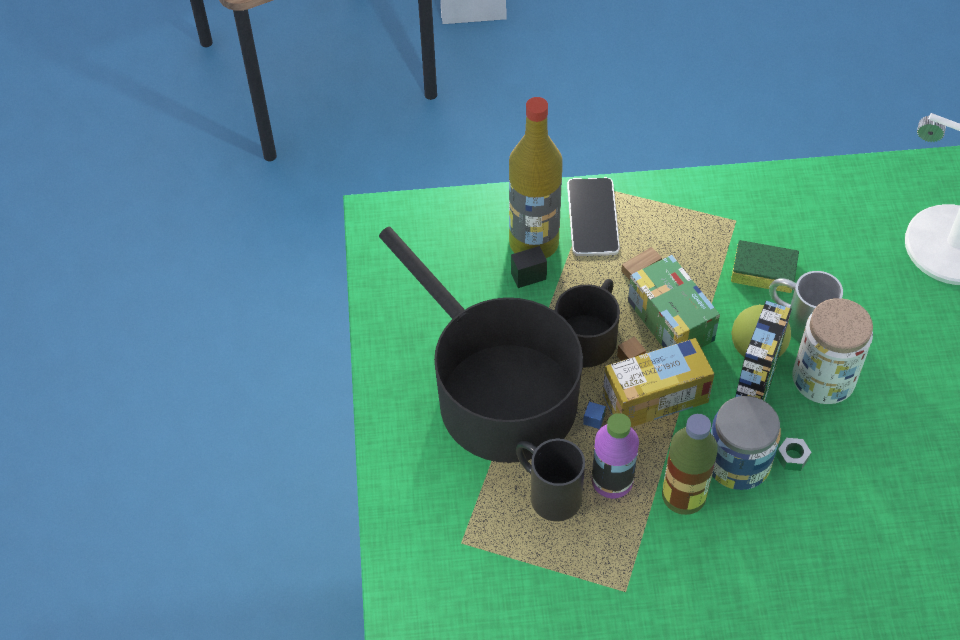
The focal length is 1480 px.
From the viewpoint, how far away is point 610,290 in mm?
2142

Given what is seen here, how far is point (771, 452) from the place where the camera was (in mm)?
1929

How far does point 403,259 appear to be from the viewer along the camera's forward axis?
81.23 inches

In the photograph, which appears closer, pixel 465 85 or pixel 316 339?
pixel 316 339

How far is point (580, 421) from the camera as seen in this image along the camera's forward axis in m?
2.062

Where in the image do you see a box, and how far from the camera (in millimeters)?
(763, 351), 1905 millimeters

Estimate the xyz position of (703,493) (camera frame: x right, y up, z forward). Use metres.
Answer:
(0.294, -0.228, 1.942)

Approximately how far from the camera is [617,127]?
10.405 ft

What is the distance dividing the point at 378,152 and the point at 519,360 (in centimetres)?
114.0

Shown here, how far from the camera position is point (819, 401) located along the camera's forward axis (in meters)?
2.062

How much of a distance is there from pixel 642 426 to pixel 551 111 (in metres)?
1.295

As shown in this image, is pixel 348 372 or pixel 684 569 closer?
pixel 684 569

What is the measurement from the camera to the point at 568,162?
3118 mm

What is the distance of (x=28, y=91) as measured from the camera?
3261 millimetres

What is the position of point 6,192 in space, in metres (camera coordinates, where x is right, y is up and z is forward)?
(-0.994, 0.268, 3.098)

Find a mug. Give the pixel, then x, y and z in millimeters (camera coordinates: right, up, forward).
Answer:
(806, 297), at (473, 33, 2140)

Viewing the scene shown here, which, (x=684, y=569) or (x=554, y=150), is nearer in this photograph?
(x=684, y=569)

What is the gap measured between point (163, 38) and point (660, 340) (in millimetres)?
1700

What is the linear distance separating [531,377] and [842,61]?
1.527 metres
